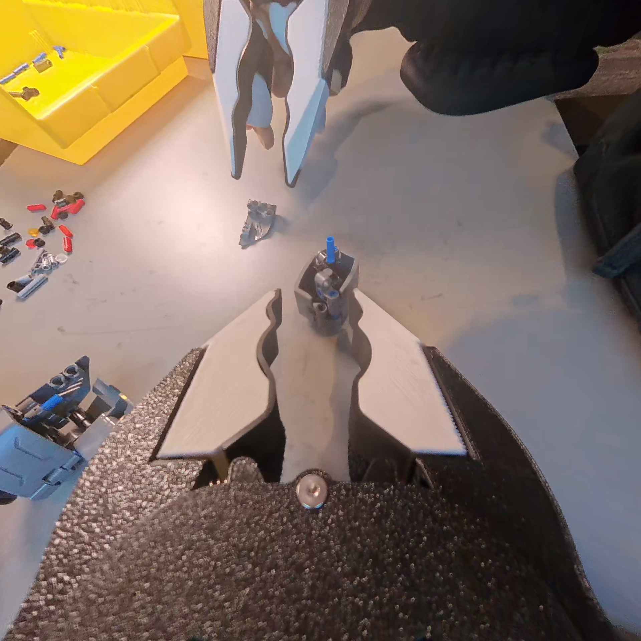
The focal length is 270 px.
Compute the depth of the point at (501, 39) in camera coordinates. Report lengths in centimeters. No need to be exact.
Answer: 25
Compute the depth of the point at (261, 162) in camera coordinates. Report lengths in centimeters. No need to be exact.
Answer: 26
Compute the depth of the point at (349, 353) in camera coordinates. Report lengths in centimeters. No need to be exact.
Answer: 18
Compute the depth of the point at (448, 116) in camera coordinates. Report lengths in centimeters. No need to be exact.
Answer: 27
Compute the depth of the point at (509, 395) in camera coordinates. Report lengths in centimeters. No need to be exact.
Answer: 16
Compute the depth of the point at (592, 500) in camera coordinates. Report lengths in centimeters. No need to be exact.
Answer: 13
